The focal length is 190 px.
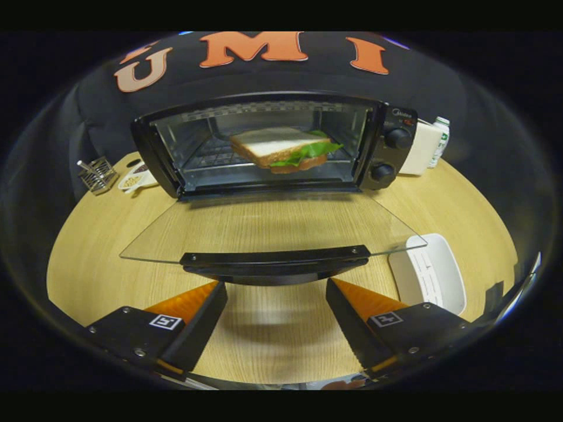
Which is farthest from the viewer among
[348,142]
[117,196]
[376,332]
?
[117,196]

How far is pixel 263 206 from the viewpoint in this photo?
0.30m

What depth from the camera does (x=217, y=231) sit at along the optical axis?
27.0 cm

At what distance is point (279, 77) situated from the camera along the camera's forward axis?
50.5 cm

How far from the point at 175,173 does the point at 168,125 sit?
87 mm

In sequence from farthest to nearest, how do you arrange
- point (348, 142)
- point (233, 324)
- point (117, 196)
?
point (117, 196) > point (348, 142) > point (233, 324)

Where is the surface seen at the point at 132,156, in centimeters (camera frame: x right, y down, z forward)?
(-61.3, -26.9, 58.9)

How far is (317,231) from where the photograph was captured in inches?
10.48

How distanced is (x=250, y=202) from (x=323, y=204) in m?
0.12

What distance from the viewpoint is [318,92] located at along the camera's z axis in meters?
0.17

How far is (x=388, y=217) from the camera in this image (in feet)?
0.91

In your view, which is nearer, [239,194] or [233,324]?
[233,324]

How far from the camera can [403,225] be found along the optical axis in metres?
0.27

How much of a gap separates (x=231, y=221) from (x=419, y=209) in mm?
334

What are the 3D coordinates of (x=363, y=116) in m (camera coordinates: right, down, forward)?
(0.109, -0.143, 0.207)

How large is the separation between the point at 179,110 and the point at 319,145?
187 millimetres

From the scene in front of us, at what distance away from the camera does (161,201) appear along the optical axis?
12.96 inches

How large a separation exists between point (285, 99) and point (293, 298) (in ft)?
0.84

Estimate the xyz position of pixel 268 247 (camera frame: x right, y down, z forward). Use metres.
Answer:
(-0.017, 0.055, 0.249)

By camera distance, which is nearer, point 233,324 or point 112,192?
point 233,324

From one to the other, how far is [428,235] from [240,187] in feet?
0.94

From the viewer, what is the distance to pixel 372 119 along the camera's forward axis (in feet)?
0.65
